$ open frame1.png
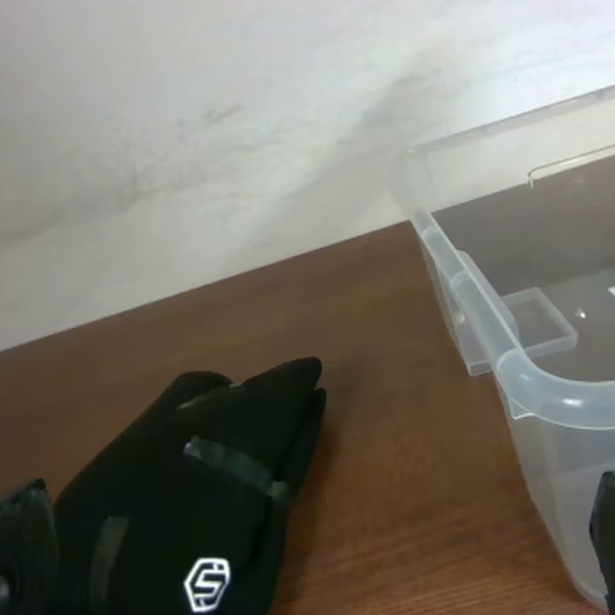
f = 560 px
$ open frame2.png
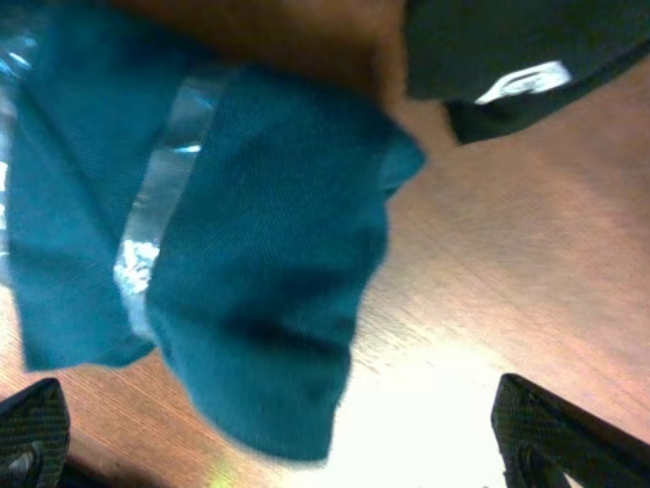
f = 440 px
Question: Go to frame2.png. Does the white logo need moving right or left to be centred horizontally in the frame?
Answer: Left

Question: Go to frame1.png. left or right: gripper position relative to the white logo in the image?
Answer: Right

